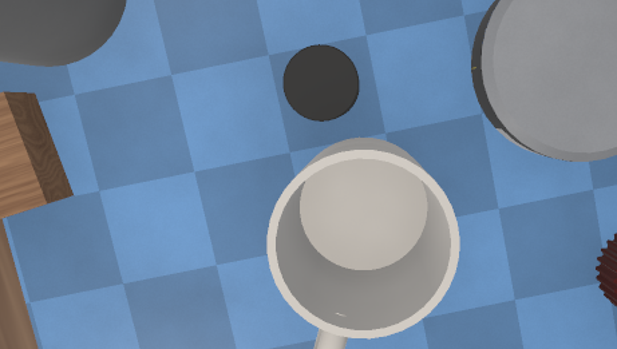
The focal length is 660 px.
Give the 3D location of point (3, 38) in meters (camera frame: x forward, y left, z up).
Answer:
(0.238, 0.104, 0.047)

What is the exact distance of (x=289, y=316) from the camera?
1.036ft

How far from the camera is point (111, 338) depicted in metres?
0.32

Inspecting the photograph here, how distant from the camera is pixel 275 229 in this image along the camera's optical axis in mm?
223

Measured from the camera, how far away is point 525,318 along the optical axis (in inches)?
12.06

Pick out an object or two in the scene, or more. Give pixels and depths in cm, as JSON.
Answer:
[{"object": "mug", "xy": [360, 246], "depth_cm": 30.5}, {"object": "cylinder", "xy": [320, 83], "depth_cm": 26.9}, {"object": "can", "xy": [580, 58], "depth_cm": 25.8}]

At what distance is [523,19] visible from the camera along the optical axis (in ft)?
0.85

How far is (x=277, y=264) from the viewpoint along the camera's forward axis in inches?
8.82

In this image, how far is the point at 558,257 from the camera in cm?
30.2

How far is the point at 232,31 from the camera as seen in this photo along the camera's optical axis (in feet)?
1.00
